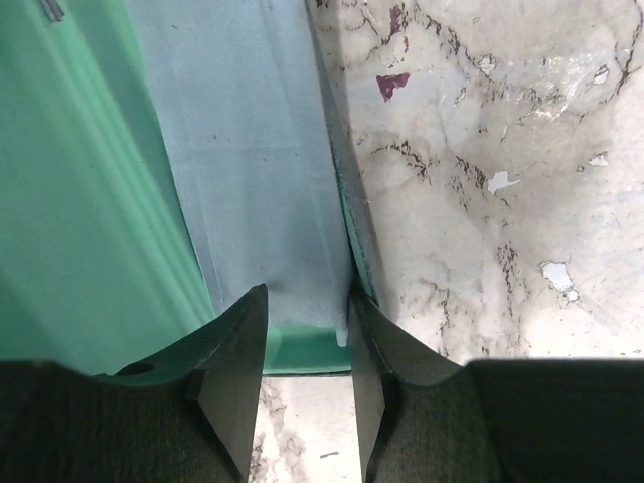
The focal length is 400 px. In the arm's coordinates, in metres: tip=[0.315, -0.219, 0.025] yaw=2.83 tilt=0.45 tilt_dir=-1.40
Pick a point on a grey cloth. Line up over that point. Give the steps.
Grey cloth: pixel (231, 75)
Spot straight below the gripper: (311, 288)
Offset right in the picture ≈ -0.023 m
Offset up in the picture ≈ 0.076 m
Picture right, in the arm's axes = (cos(yaw), sin(yaw)) = (cos(2.83), sin(2.83)) = (-0.952, 0.307)
Picture up, in the arm's axes = (-sin(yaw), cos(yaw)) = (-0.307, -0.952)
Move = offset right × picture right + offset up × picture up = -0.023 × (-0.952, 0.307) + 0.076 × (-0.307, -0.952) = (-0.001, -0.079) m
Target = tip + move = (0.315, -0.219) + (-0.001, -0.079) = (0.314, -0.298) m
Length of the move = √((-0.001)² + (-0.079)²) = 0.079 m
Lined up before moving (within 0.02 m)? 0.079 ≥ 0.02, so no
